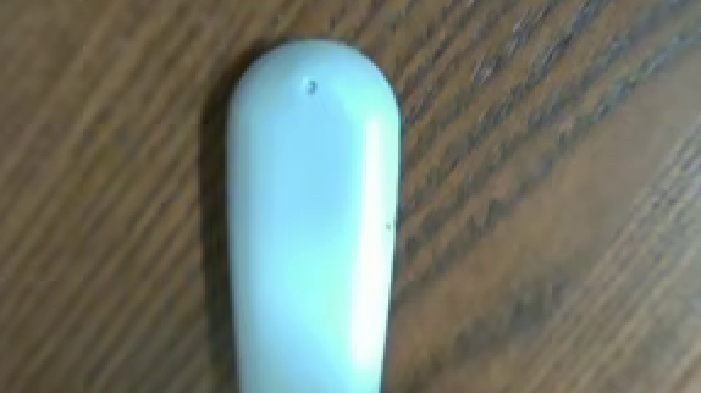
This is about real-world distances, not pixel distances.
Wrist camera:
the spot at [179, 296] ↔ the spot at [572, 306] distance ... 5 centimetres
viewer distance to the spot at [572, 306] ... 11 centimetres
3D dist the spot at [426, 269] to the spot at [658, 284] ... 3 centimetres
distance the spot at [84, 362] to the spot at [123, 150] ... 3 centimetres
